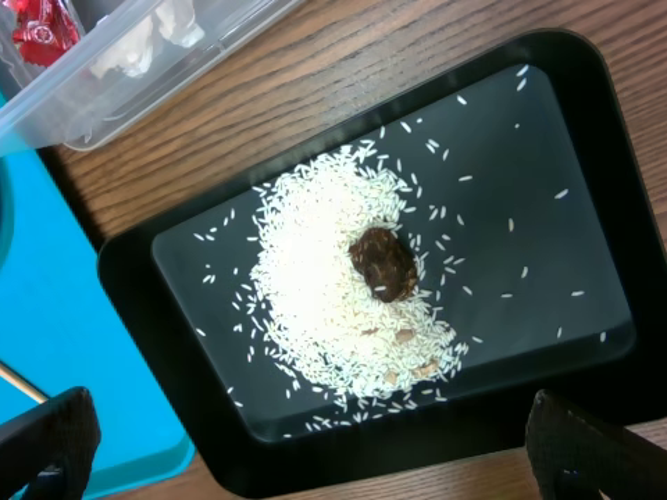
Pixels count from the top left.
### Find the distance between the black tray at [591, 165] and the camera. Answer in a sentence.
That's 8.7 inches.

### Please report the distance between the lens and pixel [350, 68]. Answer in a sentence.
Its depth is about 9.2 inches.

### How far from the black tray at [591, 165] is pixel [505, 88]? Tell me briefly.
About 2.2 inches.

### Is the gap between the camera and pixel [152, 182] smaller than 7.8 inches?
no

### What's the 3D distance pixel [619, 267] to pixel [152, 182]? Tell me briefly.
About 10.5 inches apart.

